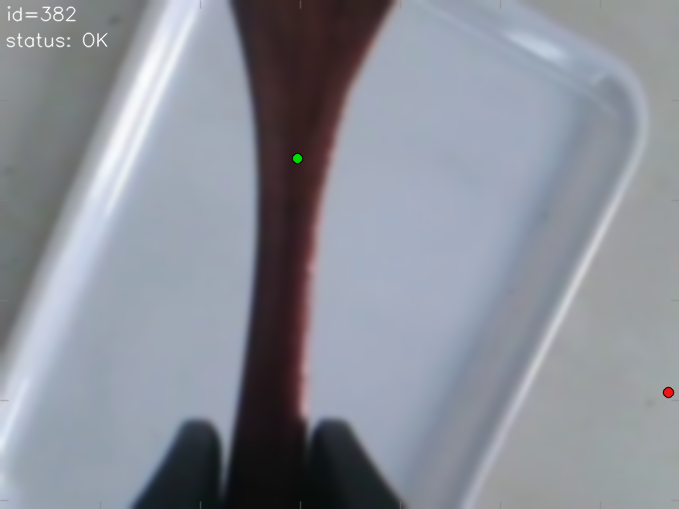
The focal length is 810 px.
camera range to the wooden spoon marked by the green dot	0.10 meters
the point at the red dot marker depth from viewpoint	0.37 meters
